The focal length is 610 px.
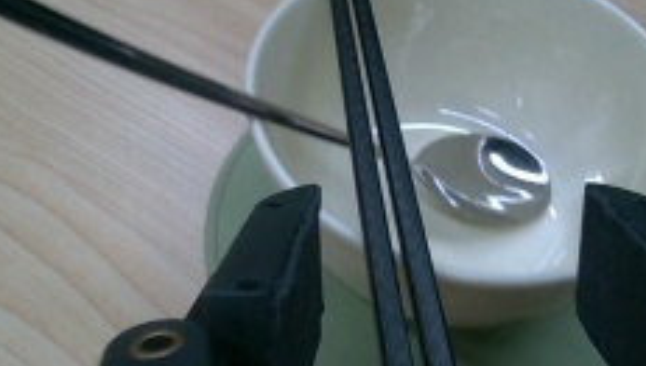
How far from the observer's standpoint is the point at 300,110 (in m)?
0.181

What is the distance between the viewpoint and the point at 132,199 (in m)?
0.221

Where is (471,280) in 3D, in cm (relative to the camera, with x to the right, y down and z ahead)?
(3.1, 2.1, 12.5)

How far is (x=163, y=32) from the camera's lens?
27.4 centimetres

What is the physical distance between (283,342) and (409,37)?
15.2 cm

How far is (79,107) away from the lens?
0.810 feet

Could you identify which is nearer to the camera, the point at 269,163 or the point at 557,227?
the point at 269,163

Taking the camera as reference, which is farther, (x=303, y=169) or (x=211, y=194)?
(x=211, y=194)

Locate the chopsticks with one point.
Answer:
[392, 272]

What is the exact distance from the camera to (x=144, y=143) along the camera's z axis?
23.6cm

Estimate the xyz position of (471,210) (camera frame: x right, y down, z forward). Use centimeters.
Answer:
(4.9, 0.9, 19.6)

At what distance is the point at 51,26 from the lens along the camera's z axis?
0.117m

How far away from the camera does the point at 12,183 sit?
0.737 feet

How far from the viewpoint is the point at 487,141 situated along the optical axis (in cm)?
20.6

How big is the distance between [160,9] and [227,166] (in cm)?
9.8

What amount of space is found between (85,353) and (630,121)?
0.584 ft

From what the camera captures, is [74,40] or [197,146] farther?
[197,146]

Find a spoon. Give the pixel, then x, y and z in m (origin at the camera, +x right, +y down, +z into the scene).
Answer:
[479,177], at (0.053, -0.002, 0.199)

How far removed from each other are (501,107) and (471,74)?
0.053 ft
